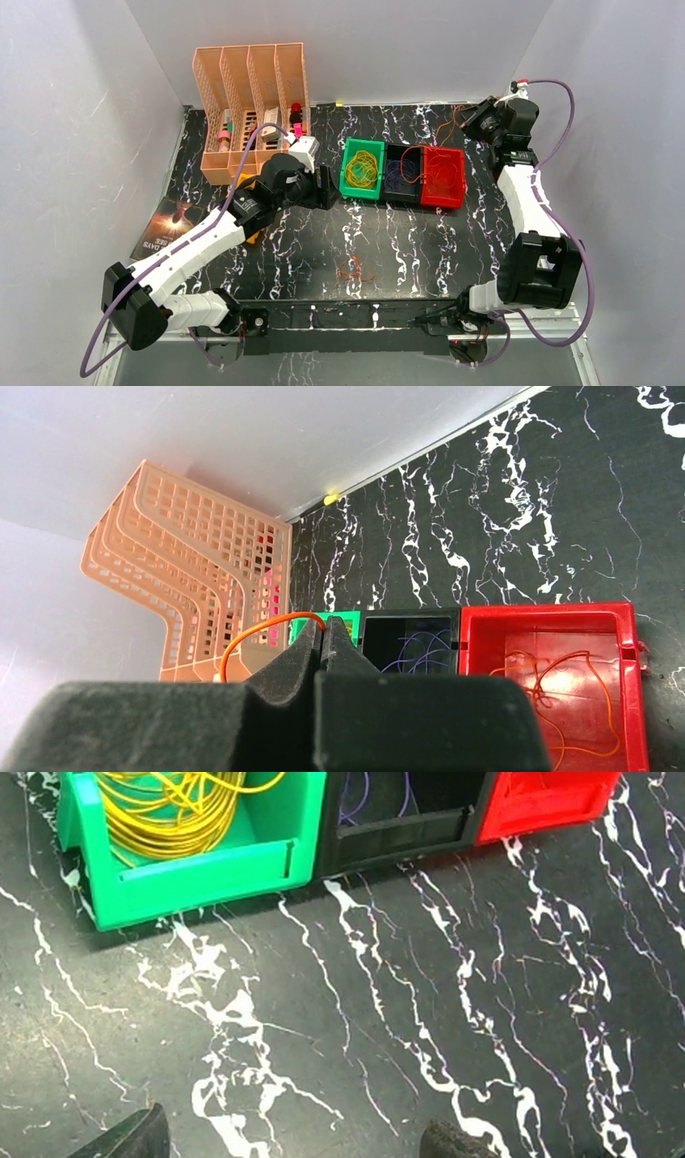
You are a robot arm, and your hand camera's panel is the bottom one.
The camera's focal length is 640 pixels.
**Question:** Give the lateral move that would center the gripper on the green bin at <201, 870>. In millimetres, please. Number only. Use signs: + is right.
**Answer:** -46

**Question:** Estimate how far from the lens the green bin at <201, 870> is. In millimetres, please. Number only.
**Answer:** 316

